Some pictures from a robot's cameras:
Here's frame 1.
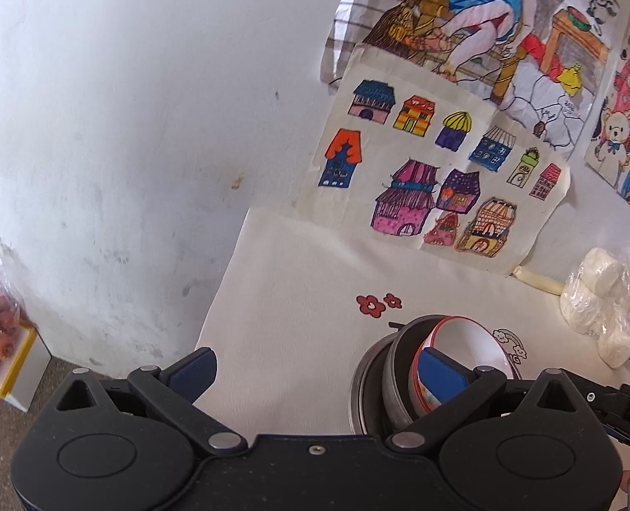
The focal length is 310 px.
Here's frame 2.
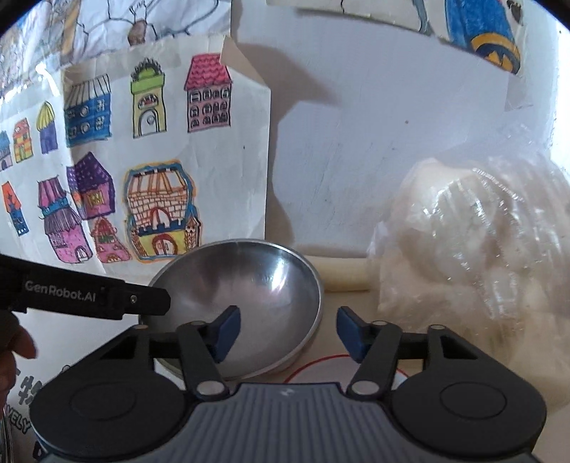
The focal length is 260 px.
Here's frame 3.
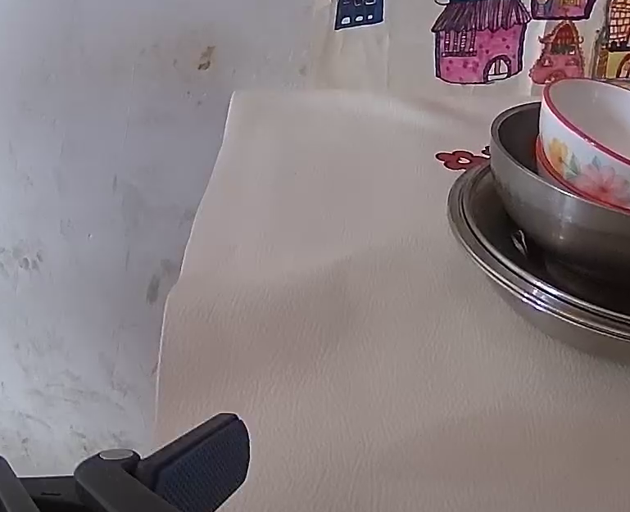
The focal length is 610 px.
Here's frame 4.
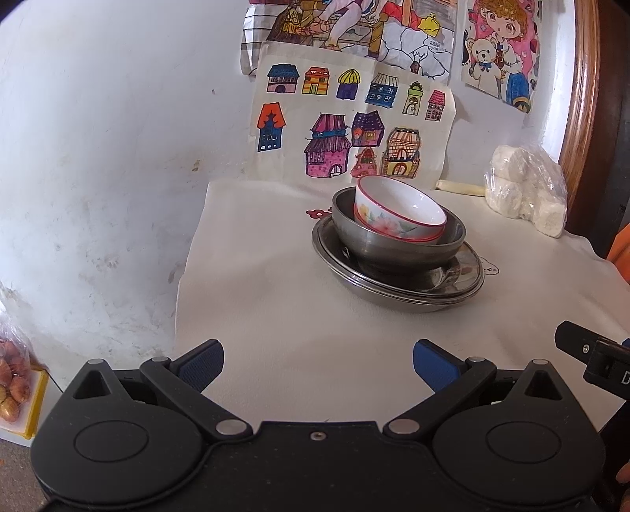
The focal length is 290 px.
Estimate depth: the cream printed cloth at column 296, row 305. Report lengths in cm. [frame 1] 29.6 cm.
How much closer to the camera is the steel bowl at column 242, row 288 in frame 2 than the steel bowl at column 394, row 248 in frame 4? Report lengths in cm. 3.6 cm.
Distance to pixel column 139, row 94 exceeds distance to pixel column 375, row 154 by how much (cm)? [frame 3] 10.2 cm.
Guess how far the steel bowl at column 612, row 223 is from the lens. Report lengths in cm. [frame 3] 20.1 cm.
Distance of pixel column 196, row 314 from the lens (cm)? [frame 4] 20.3 cm.
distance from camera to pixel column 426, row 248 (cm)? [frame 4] 22.3 cm.
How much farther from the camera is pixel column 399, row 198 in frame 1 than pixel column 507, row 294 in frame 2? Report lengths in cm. 28.4 cm.
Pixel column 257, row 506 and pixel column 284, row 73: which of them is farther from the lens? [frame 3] Pixel column 284, row 73.
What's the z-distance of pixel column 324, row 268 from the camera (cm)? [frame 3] 26.7 cm.
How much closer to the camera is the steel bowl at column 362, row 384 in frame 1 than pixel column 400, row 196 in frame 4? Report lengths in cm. 8.2 cm.
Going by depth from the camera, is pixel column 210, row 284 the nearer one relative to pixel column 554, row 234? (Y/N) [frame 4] Y.
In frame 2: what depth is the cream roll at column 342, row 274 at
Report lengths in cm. 23.4 cm.
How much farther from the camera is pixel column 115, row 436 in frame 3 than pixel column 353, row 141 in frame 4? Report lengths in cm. 21.0 cm.
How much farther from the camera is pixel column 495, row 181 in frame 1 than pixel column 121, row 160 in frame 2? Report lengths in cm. 18.4 cm.
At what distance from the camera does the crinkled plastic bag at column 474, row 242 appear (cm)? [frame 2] 12.0 cm.
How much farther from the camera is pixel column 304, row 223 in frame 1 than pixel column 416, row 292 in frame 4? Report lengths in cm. 19.7 cm.
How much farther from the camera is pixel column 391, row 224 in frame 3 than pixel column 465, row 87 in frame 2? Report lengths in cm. 13.9 cm.
